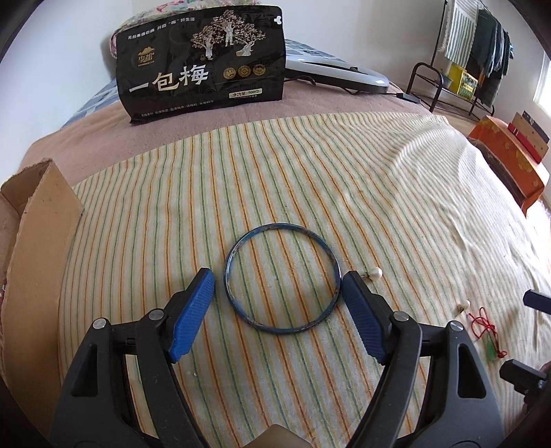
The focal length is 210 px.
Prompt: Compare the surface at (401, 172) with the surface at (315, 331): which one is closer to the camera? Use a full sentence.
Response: Looking at the surface at (401, 172) and the surface at (315, 331), the camera sits closer to the surface at (315, 331).

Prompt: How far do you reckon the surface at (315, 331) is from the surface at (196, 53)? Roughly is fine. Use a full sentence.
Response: The distance separating the surface at (315, 331) and the surface at (196, 53) is roughly 13 in.

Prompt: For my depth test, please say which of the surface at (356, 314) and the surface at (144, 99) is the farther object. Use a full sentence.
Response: Measured from the camera, the farther of the surface at (356, 314) and the surface at (144, 99) is the surface at (144, 99).

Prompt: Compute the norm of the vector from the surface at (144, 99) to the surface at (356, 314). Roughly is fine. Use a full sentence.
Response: Measured point to point, the surface at (144, 99) and the surface at (356, 314) are 13 in apart.

